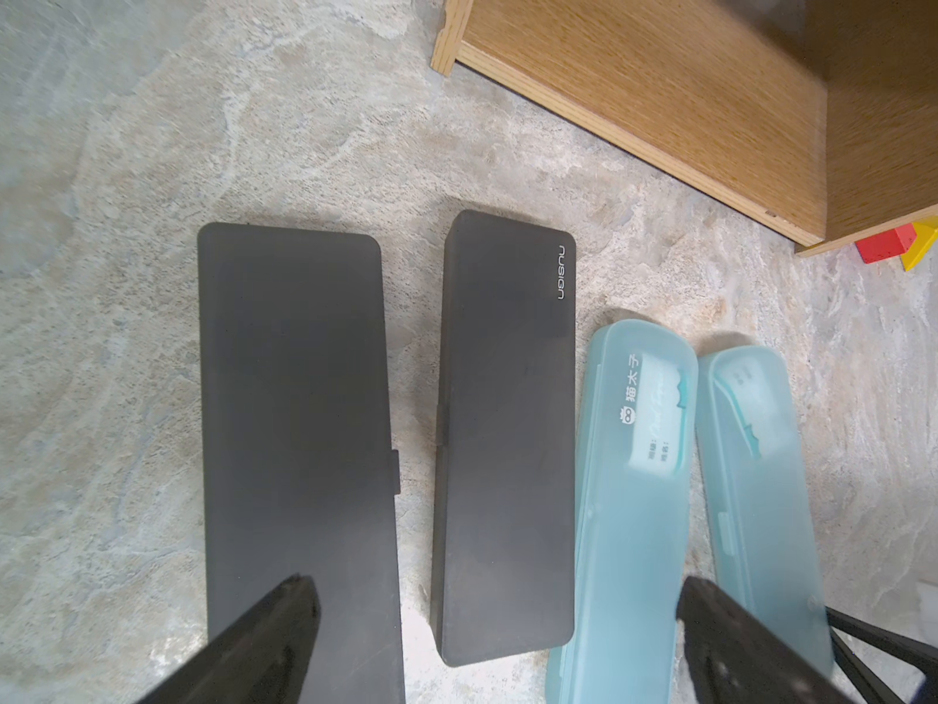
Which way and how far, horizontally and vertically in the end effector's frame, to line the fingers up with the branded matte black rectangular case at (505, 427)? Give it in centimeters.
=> 0.2 cm right, 2.2 cm down.
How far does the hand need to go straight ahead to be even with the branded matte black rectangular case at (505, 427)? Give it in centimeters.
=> 9.5 cm forward.
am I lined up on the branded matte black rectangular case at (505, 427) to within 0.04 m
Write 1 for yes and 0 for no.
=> 1
